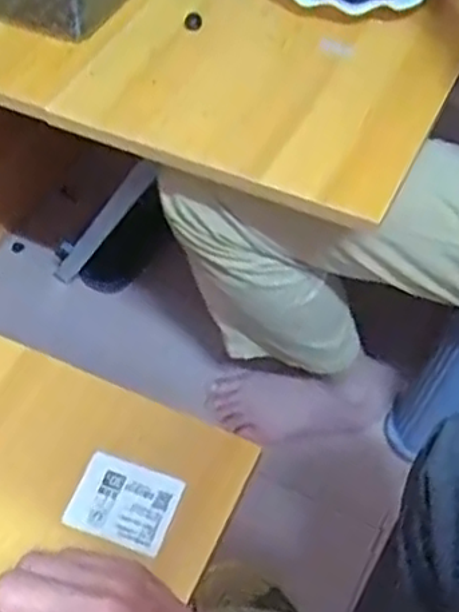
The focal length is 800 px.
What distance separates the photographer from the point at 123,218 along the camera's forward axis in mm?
1078

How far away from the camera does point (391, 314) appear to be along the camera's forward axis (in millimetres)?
962

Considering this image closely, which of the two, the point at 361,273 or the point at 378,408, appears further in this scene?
the point at 378,408

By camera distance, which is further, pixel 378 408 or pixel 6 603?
pixel 378 408

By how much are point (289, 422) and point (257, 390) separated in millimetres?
60

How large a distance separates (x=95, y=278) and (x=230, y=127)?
54.2 cm

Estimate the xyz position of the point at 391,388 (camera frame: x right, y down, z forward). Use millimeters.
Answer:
(210, 108, 1071)

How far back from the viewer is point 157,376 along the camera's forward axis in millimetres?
1289

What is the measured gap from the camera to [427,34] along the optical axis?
0.762 metres

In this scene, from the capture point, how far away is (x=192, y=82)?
28.22 inches

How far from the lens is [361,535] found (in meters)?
0.973

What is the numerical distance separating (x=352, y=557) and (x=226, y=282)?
40.7 cm

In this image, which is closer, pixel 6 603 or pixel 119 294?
pixel 6 603

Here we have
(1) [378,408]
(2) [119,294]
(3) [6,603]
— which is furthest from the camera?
(2) [119,294]

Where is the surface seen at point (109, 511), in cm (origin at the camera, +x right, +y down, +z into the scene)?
(-7.0, 11.9, 45.9)

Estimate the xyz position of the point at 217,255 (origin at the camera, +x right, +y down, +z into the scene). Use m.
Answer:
(-0.012, -0.047, 0.757)

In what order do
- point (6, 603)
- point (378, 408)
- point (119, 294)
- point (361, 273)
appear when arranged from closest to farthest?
point (6, 603) → point (361, 273) → point (378, 408) → point (119, 294)

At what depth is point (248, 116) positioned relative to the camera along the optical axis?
71.0 centimetres

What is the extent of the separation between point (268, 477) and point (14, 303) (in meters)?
0.498

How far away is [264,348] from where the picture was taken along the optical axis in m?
0.919

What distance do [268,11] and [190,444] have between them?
0.451 metres

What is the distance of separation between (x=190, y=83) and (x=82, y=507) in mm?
409

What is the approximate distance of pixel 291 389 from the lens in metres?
1.017
